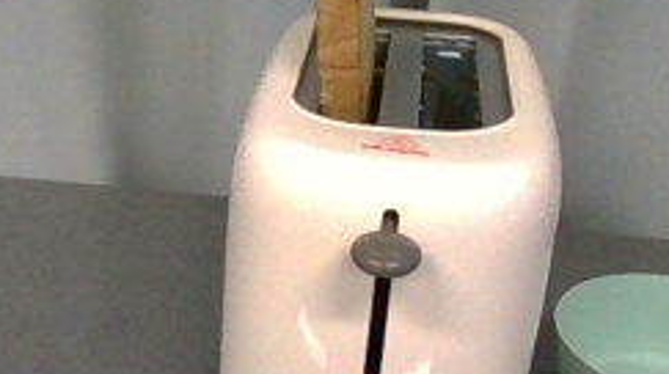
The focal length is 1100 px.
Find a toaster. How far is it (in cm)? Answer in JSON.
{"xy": [389, 237], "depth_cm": 37.4}
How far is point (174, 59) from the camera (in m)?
0.72
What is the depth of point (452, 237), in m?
0.39
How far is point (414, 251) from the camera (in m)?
0.37
